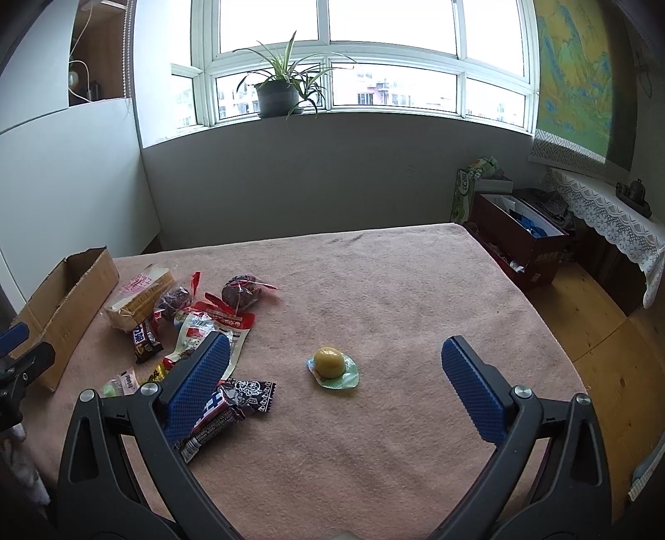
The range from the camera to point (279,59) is 59.1 cm.
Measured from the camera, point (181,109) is 99.7 cm away.
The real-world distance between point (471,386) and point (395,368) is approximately 14.4 cm.
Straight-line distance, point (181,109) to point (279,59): 77.3 cm.
